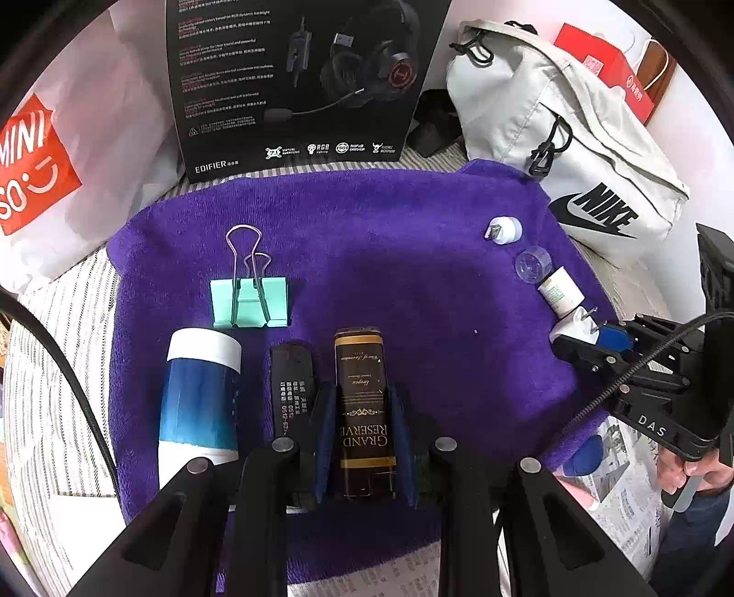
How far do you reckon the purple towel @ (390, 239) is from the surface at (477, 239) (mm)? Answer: 77 millimetres
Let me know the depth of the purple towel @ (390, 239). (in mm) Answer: 190 millimetres
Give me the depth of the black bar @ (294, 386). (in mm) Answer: 123 millimetres
